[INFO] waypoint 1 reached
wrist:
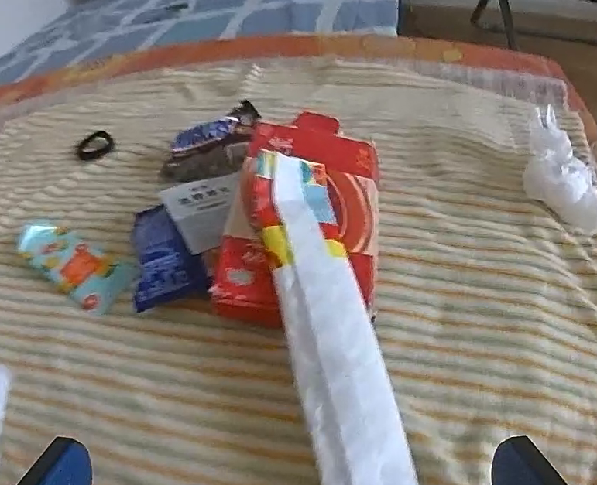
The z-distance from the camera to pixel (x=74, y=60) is 726 mm.
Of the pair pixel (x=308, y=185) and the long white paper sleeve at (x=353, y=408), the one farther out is pixel (x=308, y=185).
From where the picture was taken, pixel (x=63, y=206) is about 325 mm away.
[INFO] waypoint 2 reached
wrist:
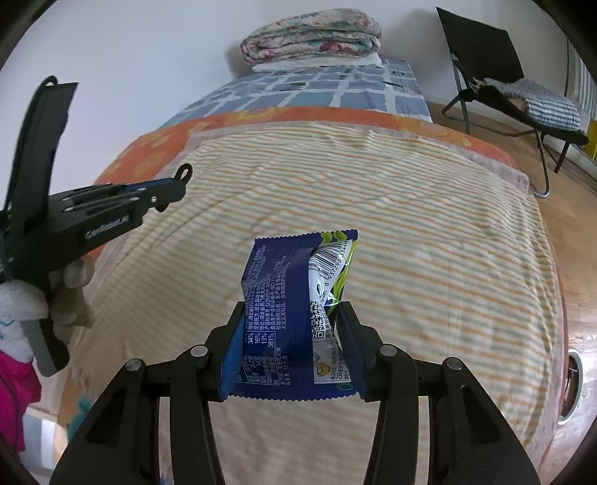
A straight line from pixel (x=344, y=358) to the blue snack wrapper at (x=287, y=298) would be 37 mm long.
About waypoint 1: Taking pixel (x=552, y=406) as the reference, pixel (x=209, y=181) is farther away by 103 mm.
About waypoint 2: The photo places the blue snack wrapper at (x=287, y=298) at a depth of 99 mm.
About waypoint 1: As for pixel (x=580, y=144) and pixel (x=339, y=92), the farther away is pixel (x=339, y=92).
